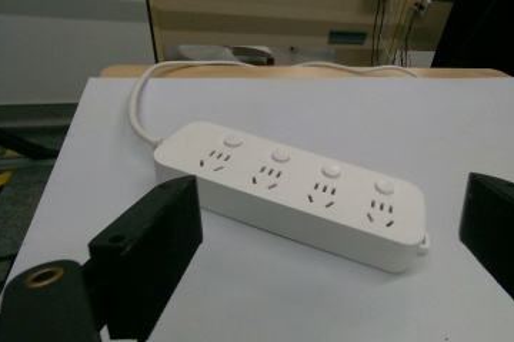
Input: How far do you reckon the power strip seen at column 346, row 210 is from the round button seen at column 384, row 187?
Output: 0.042 m
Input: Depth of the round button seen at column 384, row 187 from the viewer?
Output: 0.232 m
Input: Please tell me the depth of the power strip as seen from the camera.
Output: 0.211 m
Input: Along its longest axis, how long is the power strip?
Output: 0.200 m
